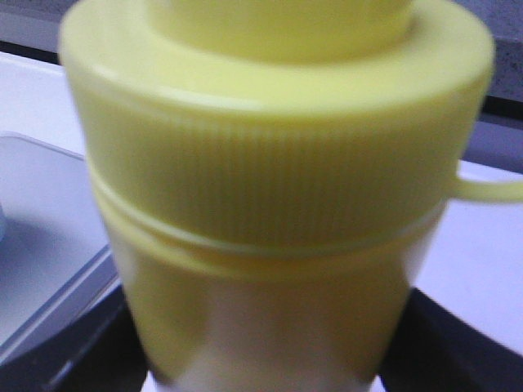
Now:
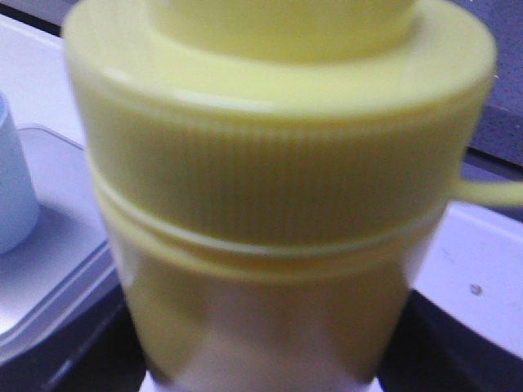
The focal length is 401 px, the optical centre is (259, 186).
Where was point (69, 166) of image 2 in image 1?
[46, 173]
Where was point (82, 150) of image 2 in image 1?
[66, 155]
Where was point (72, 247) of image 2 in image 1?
[48, 268]
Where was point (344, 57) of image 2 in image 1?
moved
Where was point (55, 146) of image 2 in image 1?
[29, 154]
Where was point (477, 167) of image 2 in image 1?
out of view
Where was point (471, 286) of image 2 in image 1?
out of view
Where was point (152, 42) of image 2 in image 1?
moved
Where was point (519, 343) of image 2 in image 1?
out of view
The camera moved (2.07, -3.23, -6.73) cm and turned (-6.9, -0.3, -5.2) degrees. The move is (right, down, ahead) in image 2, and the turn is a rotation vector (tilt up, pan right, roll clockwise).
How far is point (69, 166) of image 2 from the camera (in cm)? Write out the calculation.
Same point in image 1: (46, 173)
Lens distortion: small
Without the rotation = (46, 173) rotated by (6.9, 0.3, 5.2) degrees = (50, 105)
Parallax in y = 105 - 166 = -61 px
Pixels from centre = 105 - 186 = -81 px
Depth = (focal length × move down - pixels from centre × move ahead) / parallax = (401 × (-3.23) - (-81) × (-6.73)) / (-61) = (-1295.23 - 545.13) / (-61) = -1840.36 / (-61) = 30.2 cm
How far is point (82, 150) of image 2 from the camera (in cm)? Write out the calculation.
Same point in image 1: (66, 155)
Lens distortion: small
Without the rotation = (66, 155) rotated by (6.9, 0.3, 5.2) degrees = (71, 88)
Parallax in y = 88 - 150 = -62 px
Pixels from centre = 88 - 186 = -98 px
Depth = (focal length × move down - pixels from centre × move ahead) / parallax = (401 × (-3.23) - (-98) × (-6.73)) / (-62) = (-1295.23 - 659.54) / (-62) = -1954.77 / (-62) = 31.5 cm
